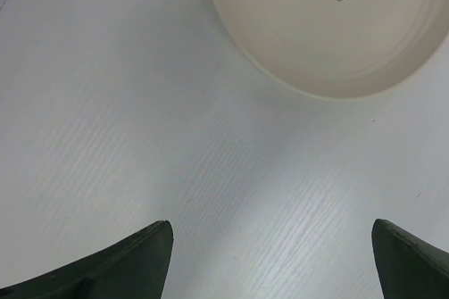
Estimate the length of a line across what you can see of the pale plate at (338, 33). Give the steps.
Actual span ≈ 17.0 cm
Edge pixels: (229, 33), (447, 33)
Span in the image = 447 − 229 = 218 px
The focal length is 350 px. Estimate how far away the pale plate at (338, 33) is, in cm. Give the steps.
Distance from the camera = focal length × actual span / span in the image = 350 × 17.0 / 218 = 27.3 cm
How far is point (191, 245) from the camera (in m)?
0.29
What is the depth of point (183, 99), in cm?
26.3
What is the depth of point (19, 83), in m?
0.24
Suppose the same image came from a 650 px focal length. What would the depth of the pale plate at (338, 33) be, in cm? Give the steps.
Distance from the camera = focal length × actual span / span in the image = 650 × 17.0 / 218 = 50.7 cm
